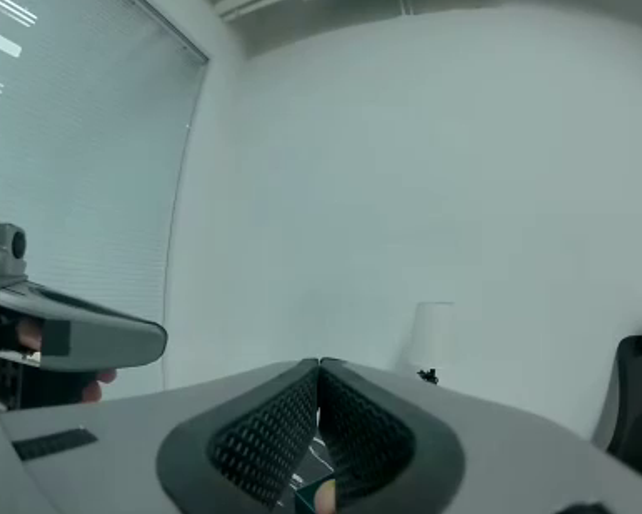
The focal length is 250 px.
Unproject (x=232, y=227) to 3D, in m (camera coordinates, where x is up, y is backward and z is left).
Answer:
(0.151, -1.293, 0.473)

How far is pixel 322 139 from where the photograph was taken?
46.18 inches

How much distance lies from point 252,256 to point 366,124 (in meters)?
0.865

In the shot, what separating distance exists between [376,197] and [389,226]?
0.464 feet

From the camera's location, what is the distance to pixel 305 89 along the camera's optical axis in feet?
4.044

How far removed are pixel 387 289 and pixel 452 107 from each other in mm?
901

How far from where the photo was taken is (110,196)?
777 millimetres

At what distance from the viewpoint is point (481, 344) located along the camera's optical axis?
2.866 feet

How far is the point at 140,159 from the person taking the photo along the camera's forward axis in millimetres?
875

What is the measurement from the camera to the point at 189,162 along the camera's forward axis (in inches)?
43.28

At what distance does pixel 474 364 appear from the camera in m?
0.874

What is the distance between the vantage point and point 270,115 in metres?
1.288

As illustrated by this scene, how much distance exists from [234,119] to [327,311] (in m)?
1.255

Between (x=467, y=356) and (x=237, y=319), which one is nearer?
(x=467, y=356)

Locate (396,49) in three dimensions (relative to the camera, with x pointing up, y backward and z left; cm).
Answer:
(114.1, -108.3, -42.2)

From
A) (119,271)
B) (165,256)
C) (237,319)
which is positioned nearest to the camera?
(119,271)

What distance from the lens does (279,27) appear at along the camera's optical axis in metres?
1.364

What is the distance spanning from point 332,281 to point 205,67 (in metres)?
1.356

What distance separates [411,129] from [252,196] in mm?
864

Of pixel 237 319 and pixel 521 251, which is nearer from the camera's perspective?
pixel 521 251

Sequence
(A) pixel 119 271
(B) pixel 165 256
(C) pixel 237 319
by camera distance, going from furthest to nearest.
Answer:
(C) pixel 237 319 > (B) pixel 165 256 > (A) pixel 119 271

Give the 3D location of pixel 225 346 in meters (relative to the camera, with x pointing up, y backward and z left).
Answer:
(-0.471, -1.248, 0.491)

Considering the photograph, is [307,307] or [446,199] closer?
[446,199]
